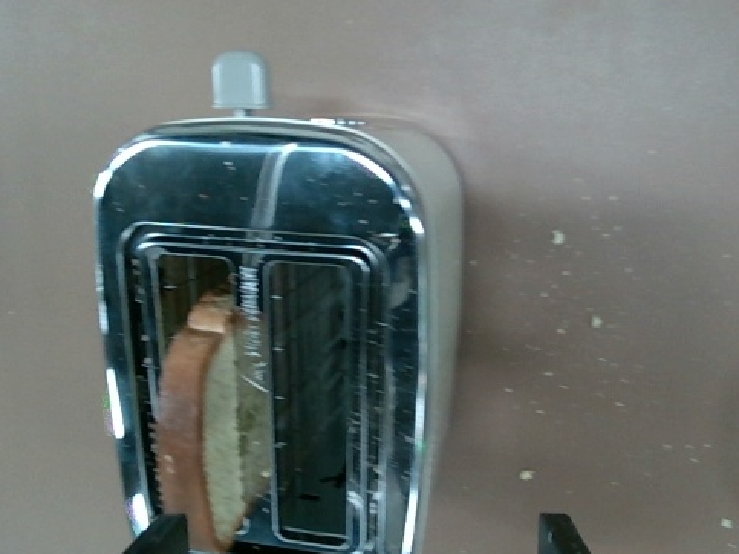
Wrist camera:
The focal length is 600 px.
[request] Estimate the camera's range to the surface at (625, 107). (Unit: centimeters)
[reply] 37.1 cm
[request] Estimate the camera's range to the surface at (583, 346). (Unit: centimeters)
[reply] 41.2 cm
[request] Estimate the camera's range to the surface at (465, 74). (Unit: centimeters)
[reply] 38.7 cm
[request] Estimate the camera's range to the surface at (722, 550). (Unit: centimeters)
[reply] 42.5 cm
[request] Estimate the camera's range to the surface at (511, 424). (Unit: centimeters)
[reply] 43.8 cm
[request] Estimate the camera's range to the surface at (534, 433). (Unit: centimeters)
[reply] 43.6 cm
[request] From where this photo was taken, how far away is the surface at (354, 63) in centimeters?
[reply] 40.1 cm
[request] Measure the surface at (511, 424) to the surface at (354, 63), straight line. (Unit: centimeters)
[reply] 28.1 cm
